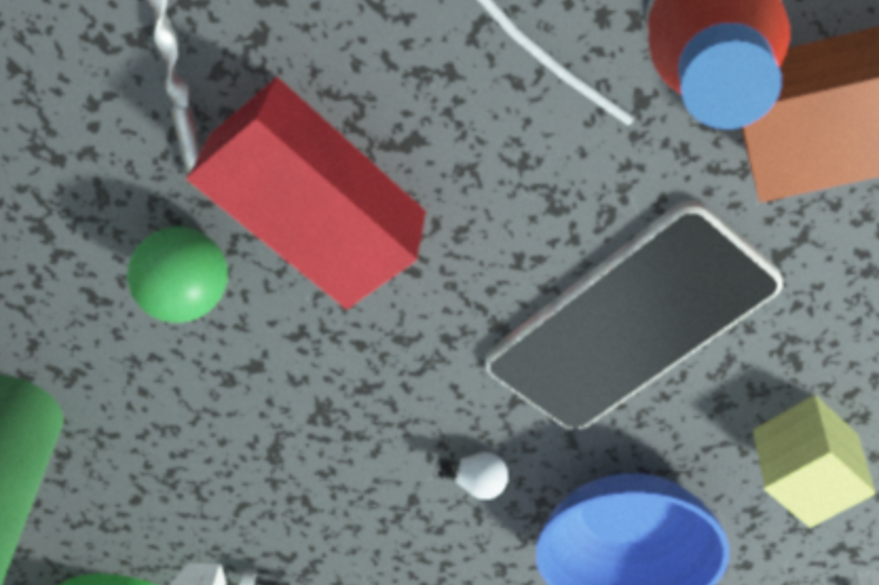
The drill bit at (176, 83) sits 35.3 centimeters from the gripper's fingertips.
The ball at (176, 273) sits 35.9 centimeters from the gripper's fingertips.
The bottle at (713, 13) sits 22.9 centimeters from the gripper's fingertips.
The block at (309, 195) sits 31.7 centimeters from the gripper's fingertips.
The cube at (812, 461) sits 40.9 centimeters from the gripper's fingertips.
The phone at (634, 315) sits 37.1 centimeters from the gripper's fingertips.
